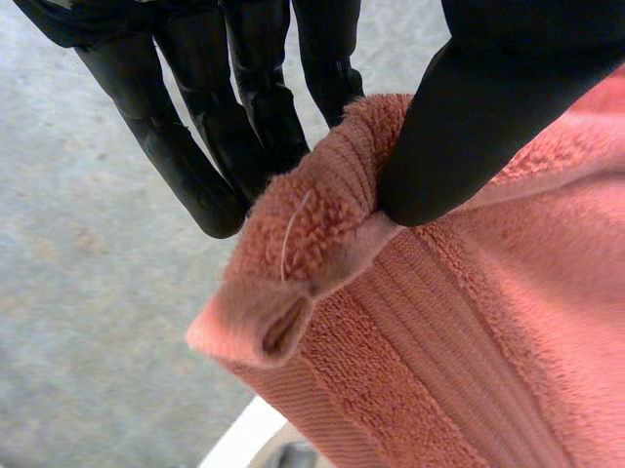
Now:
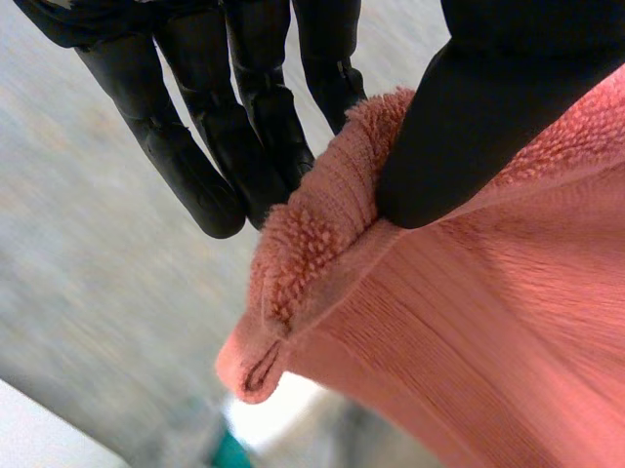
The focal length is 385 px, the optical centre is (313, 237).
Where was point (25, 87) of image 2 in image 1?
[27, 218]
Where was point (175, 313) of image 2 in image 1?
[149, 390]
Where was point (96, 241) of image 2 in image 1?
[82, 335]
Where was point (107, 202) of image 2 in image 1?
[92, 302]
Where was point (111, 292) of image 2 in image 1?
[95, 377]
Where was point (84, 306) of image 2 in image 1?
[71, 391]
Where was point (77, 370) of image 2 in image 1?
[63, 450]
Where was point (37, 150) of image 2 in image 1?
[35, 266]
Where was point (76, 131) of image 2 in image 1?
[67, 248]
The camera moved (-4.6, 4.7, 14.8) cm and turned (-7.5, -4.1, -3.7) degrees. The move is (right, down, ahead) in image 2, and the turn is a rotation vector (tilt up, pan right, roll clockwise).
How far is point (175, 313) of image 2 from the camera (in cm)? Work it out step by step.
Match in image 1: (149, 390)
Lens distortion: small
Corrected for the turn = (149, 390) rotated by (7.5, 4.1, 3.7) degrees = (179, 322)
Shift in y = 322 - 313 = 9 px, too small to triangulate
Estimated depth ~ 55.4 cm
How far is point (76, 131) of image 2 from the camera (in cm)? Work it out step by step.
Match in image 1: (67, 248)
Lens distortion: small
Corrected for the turn = (67, 248) rotated by (7.5, 4.1, 3.7) degrees = (104, 184)
Shift in y = 184 - 131 = 53 px
Pixels from centre = 184 - 237 = -53 px
Depth = (focal length * move down - pixels from centre * move ahead) / shift = (385 * 4.7 - (-53) * 14.8) / 53 = (1809.5 - (-784.4)) / 53 = 2593.9 / 53 = 48.9 cm
